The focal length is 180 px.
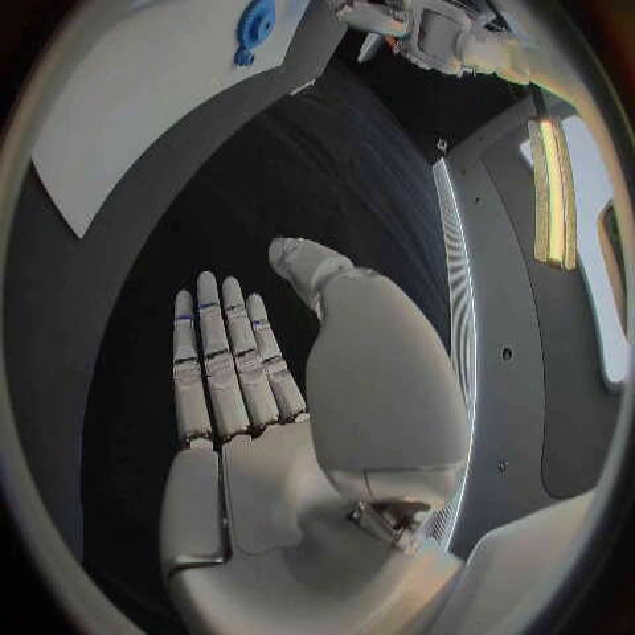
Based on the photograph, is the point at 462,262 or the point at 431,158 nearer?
the point at 462,262

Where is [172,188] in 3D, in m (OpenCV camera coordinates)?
(-0.201, -0.149, 0.187)

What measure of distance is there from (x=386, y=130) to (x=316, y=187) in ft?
4.385

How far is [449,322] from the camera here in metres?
1.367

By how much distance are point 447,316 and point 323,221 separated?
1356mm

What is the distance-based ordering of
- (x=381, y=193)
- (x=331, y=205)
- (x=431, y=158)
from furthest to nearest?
(x=431, y=158) > (x=381, y=193) > (x=331, y=205)

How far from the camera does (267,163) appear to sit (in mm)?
665

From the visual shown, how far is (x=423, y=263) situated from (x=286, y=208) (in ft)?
3.660

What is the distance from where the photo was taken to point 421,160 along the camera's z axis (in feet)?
5.513

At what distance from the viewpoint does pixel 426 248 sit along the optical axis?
129.7cm

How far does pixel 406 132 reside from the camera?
163.1 centimetres

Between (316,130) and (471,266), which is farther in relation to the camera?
(471,266)

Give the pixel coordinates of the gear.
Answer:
[254,21]

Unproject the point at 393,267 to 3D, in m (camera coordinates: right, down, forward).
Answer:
(0.483, -0.243, 1.001)

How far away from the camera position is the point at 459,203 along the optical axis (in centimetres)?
152.7

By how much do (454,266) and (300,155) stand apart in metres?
1.681

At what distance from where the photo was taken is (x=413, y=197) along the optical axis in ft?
4.318

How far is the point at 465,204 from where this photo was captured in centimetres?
147.0
